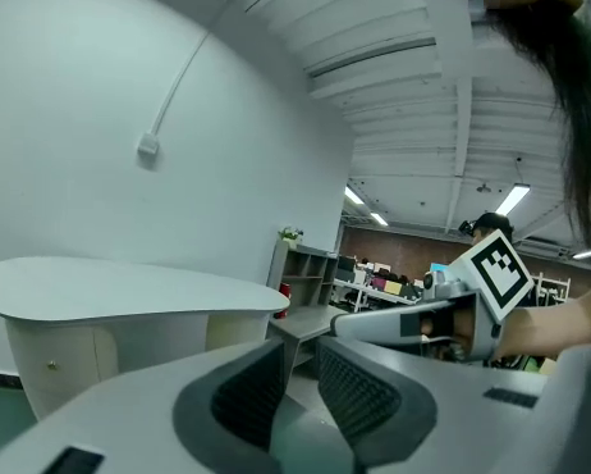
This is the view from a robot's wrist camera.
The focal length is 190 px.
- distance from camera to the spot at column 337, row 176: 77in
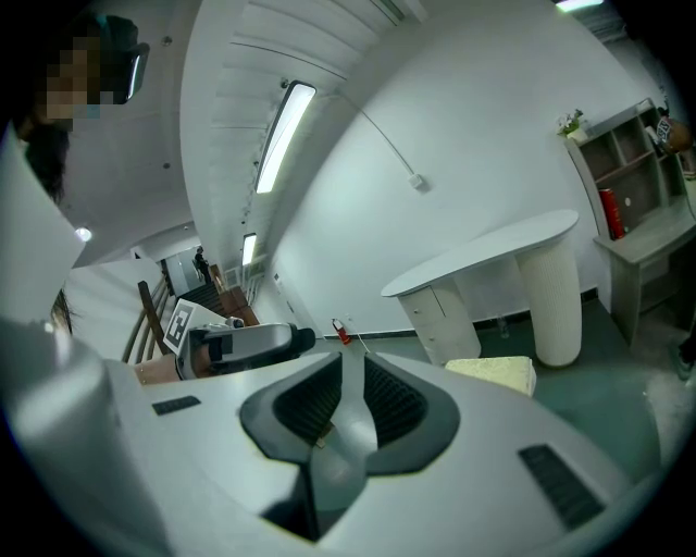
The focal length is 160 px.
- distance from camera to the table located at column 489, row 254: 23in
